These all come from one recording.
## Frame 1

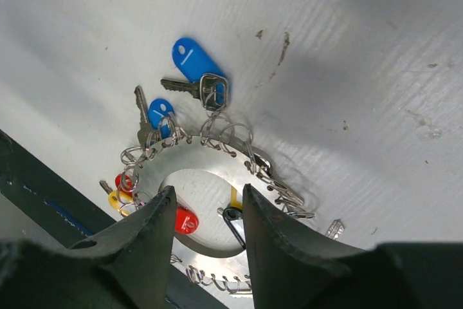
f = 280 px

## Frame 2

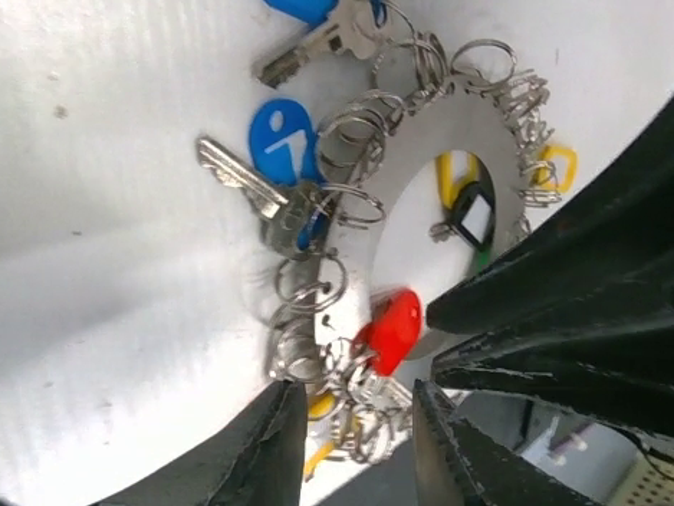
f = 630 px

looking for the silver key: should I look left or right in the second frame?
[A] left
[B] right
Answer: A
